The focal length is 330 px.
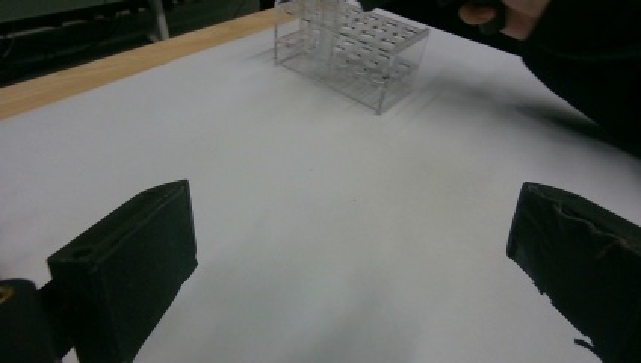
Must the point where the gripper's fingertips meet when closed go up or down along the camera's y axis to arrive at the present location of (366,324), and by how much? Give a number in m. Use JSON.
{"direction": "down", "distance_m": 0.078}

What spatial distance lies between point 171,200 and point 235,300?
0.456 feet

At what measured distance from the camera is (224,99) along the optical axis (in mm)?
348

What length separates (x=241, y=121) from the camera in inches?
12.70

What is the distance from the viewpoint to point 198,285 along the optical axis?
0.20 m

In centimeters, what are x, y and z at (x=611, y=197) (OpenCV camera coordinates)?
(26.6, 1.4, 29.8)

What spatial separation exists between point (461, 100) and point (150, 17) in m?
2.12

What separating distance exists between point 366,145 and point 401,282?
14.1 cm

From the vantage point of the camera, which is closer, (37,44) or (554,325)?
(554,325)

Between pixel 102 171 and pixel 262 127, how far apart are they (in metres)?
0.14

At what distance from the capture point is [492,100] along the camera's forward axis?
40.2 centimetres

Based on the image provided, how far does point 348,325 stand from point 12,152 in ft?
0.97

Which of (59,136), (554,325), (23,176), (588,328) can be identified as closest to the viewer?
(588,328)

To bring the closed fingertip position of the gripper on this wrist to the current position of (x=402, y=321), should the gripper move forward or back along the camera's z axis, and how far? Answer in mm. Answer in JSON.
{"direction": "forward", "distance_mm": 86}

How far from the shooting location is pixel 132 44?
168.0 cm

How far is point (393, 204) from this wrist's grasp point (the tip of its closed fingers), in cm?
16.1

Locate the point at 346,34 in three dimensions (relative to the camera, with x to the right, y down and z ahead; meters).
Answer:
(0.027, -0.151, 0.333)

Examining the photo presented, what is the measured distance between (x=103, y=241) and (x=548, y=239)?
0.307 feet

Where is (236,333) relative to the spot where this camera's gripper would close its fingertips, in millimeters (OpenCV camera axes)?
(-57, 78, 71)

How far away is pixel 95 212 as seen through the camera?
23.2 cm

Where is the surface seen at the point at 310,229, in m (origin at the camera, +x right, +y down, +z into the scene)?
(-0.007, 0.034, 0.241)

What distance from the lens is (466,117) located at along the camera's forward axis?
369 millimetres

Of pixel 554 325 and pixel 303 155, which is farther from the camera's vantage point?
pixel 303 155

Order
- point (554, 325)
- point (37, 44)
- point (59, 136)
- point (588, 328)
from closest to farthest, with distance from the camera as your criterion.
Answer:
1. point (588, 328)
2. point (554, 325)
3. point (59, 136)
4. point (37, 44)

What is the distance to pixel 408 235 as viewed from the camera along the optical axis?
0.24 metres

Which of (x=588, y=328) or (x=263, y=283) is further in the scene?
(x=263, y=283)

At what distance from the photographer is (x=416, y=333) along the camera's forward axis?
0.639 feet
